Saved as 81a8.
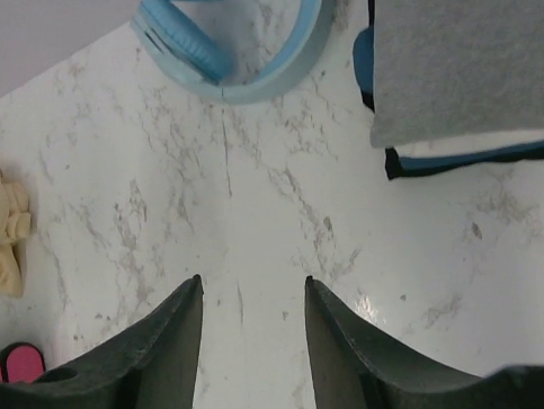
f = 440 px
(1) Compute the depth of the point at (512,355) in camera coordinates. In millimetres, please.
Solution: 330
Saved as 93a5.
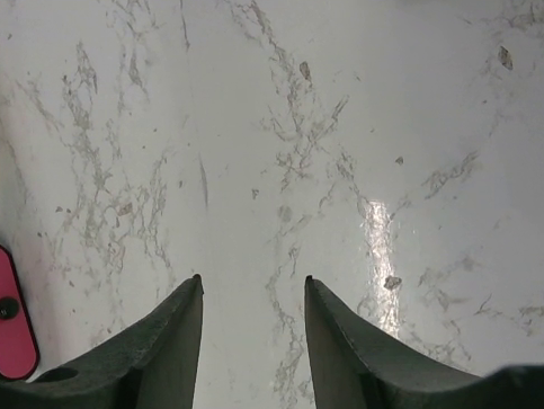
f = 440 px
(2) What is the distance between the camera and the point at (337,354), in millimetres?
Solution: 89
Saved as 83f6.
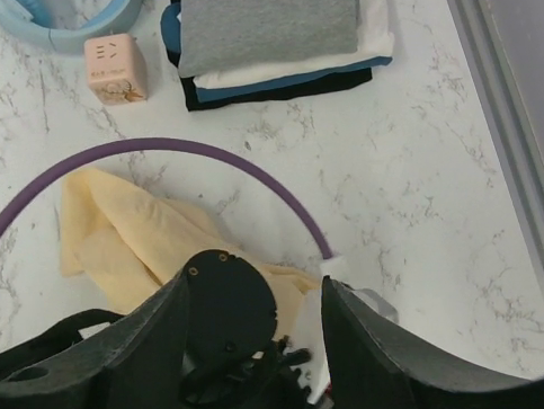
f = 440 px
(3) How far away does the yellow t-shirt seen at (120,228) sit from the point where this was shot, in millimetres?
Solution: 439
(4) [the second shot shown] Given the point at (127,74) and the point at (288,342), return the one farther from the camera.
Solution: point at (127,74)
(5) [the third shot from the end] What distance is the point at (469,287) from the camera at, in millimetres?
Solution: 351
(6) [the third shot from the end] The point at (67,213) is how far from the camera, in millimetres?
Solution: 641
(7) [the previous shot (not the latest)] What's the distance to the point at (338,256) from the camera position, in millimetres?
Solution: 321
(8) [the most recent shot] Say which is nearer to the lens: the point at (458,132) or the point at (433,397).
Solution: point at (433,397)
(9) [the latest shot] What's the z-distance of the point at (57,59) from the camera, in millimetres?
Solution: 557
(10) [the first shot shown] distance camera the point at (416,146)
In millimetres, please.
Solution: 335
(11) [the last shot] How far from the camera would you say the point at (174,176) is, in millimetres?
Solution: 515
